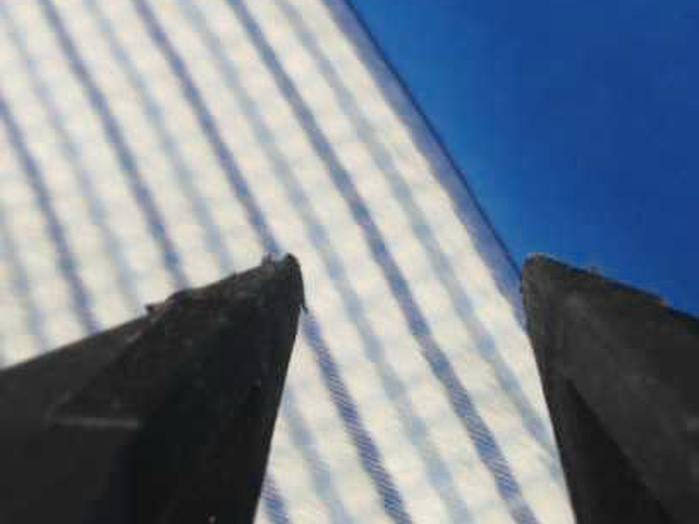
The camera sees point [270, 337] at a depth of 0.131 m.
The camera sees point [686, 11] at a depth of 0.353 m.
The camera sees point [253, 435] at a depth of 0.130 m.
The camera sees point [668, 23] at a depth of 0.352 m.
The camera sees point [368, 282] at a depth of 0.318 m.
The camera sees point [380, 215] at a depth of 0.327 m.
